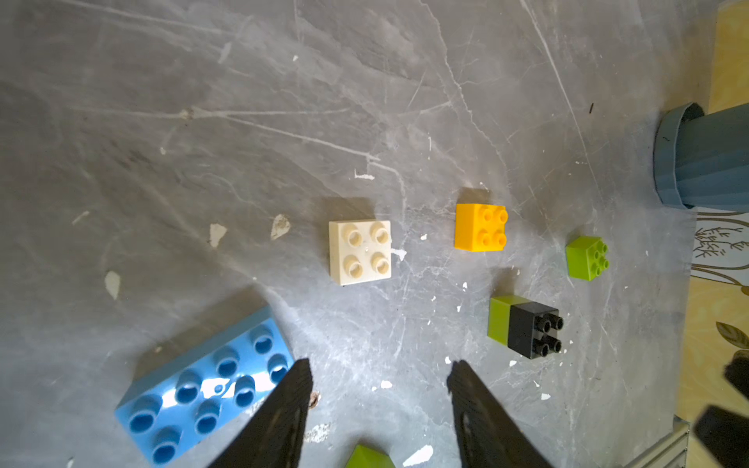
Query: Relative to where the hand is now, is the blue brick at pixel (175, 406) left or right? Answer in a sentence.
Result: Compared with the jaws, the blue brick at pixel (175, 406) is off to the left.
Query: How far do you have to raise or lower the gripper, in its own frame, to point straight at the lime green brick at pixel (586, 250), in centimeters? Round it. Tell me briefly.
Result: You'd move 4 centimeters down.
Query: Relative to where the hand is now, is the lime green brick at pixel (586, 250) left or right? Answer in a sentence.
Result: Compared with the jaws, the lime green brick at pixel (586, 250) is off to the right.
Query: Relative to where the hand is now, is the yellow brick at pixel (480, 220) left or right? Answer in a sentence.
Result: Compared with the jaws, the yellow brick at pixel (480, 220) is off to the right.
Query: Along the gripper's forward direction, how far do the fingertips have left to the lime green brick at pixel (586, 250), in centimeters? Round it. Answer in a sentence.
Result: Projected onto the approach axis, the distance from the fingertips to the lime green brick at pixel (586, 250) comes to 15 centimeters.
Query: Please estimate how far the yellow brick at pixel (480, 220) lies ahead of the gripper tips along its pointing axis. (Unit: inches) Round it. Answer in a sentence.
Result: To be level with the yellow brick at pixel (480, 220), the gripper must still advance 4 inches.
